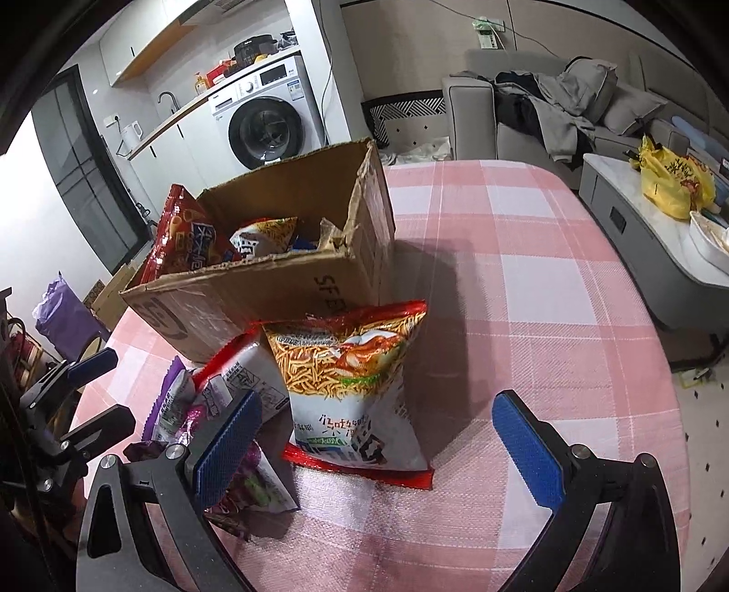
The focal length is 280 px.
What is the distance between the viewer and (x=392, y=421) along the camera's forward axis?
0.442ft

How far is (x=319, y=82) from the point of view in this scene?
4.549 ft

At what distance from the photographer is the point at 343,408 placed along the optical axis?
118 millimetres

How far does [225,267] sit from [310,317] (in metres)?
0.05

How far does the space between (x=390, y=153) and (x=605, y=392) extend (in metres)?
2.57

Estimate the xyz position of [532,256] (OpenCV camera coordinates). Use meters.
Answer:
(0.156, -0.059, 0.245)

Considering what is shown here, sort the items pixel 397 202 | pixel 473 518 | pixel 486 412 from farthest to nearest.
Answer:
pixel 397 202
pixel 486 412
pixel 473 518

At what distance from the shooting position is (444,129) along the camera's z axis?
216.4cm

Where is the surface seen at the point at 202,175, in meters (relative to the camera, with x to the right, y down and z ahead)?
(-1.658, -1.335, 2.031)

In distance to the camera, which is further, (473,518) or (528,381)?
(528,381)

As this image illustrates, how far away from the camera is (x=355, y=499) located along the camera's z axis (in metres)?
0.14

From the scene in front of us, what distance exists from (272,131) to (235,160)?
1.480ft

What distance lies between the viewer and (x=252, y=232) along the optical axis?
0.829 feet

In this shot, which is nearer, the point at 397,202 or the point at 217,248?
the point at 217,248

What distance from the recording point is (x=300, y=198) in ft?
0.90

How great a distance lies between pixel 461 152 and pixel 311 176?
54.01 inches

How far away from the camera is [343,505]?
0.469 feet

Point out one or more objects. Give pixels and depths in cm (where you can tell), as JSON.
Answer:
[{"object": "low side table", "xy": [647, 237]}, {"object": "yellow bag", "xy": [675, 182]}, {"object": "orange-and-white noodle snack bag", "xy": [360, 387], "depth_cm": 11.9}]
